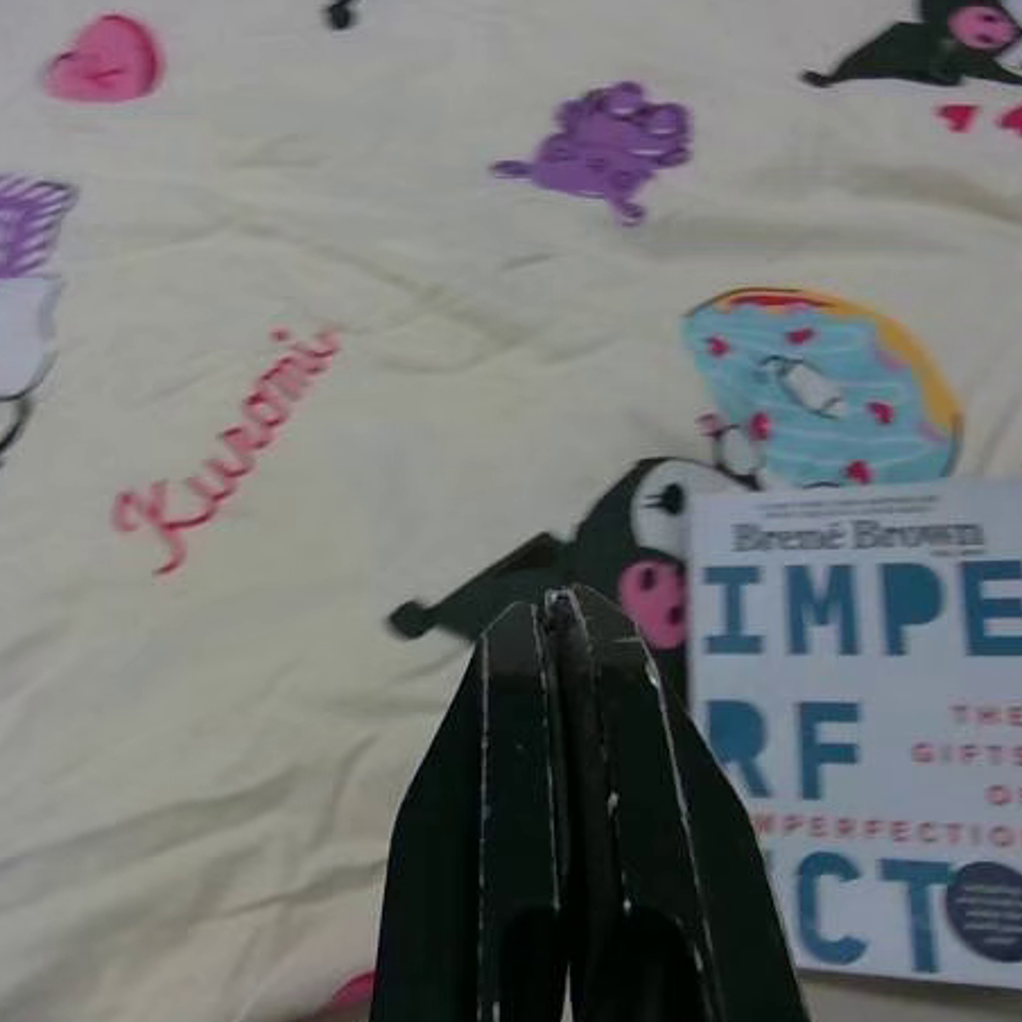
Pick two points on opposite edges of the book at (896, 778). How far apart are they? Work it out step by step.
Real span ≈ 19.4 cm
Endpoints: (853, 488), (927, 980)
Apparent span = √((927 − 853)² + (980 − 488)²) = 498 px
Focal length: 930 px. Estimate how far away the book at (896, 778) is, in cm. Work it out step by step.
Depth = focal length × real span ÷ apparent span = 930 × 19.4 ÷ 498 = 36.2 cm
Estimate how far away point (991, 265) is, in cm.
48.7
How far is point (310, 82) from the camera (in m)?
0.54
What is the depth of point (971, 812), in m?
0.35
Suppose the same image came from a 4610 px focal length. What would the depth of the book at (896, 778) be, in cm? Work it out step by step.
Depth = focal length × real span ÷ apparent span = 4610 × 19.4 ÷ 498 = 179.6 cm
